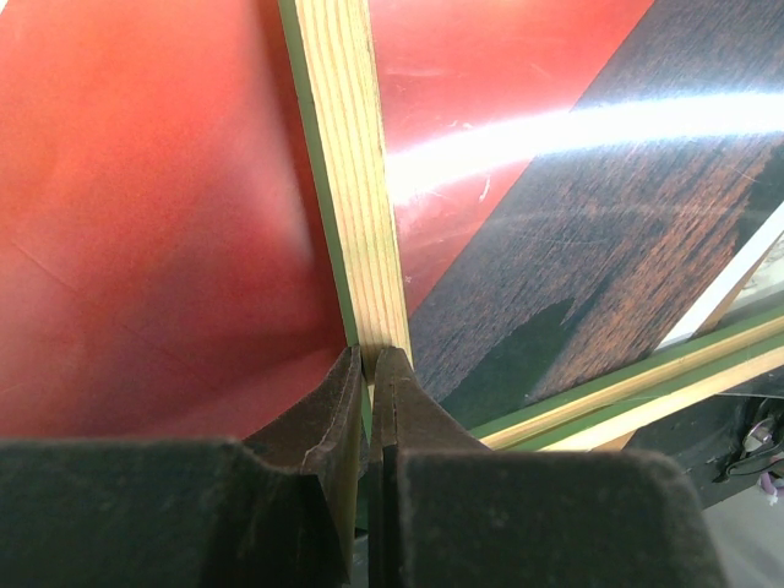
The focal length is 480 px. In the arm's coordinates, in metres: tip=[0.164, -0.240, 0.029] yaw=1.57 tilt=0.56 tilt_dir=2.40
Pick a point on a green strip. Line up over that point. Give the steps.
Green strip: pixel (676, 352)
Spot straight below the gripper: (355, 332)
Error right in the image ≈ 0.170 m
Error up in the image ≈ -0.052 m
Image right, in the arm's axes = (cos(yaw), sin(yaw)) = (cos(1.57), sin(1.57)) = (0.001, 1.000)
Image up, in the arm's axes = (-sin(yaw), cos(yaw)) = (-1.000, 0.001)
Move = error right × image right + error up × image up = 0.170 × (0.001, 1.000) + (-0.052) × (-1.000, 0.001) = (0.052, 0.170) m
Target = tip + move = (0.164, -0.240) + (0.052, 0.170) = (0.216, -0.070) m
Length of the move = √(0.052² + 0.170²) = 0.178 m
Lined up already (within 0.02 m)? 0.178 ≥ 0.02, so no
